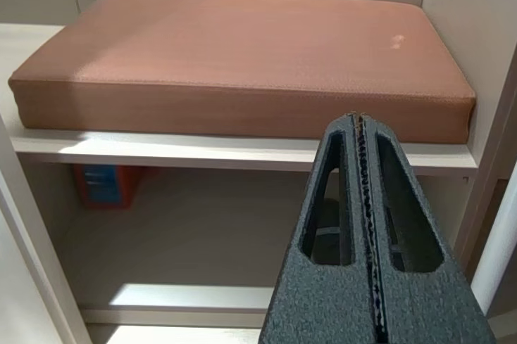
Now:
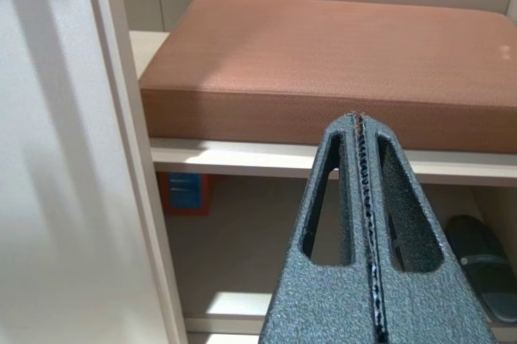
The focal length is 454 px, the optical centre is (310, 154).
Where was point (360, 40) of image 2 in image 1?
[255, 31]
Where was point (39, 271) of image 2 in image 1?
out of view
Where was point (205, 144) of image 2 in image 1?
[84, 135]
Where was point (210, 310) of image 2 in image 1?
[115, 301]
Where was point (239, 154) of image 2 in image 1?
[115, 144]
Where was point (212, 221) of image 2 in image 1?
[131, 215]
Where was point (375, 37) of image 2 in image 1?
[271, 28]
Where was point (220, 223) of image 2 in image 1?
[139, 216]
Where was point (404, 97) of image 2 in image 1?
[276, 86]
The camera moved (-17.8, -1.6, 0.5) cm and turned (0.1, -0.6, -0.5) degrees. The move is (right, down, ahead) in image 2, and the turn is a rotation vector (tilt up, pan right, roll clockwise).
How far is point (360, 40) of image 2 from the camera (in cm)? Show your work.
Same point in image 1: (255, 31)
Lens distortion: small
With the camera's turn undone = (255, 31) rotated by (-0.1, 0.6, 0.5) degrees = (261, 32)
Disparity in x = 261 - 360 = -99 px
Pixels from centre = 261 - 310 = -49 px
Depth = (focal length * move right - pixels from centre * move ahead) / disparity = (454 * (-17.8) - (-49) * 0.5) / (-99) = (-8081.2 - (-24.5)) / (-99) = -8056.7 / (-99) = 81.4 cm
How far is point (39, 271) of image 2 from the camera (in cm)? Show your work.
Same point in image 1: out of view, so can't triangulate
Estimated depth ~ 63.8 cm
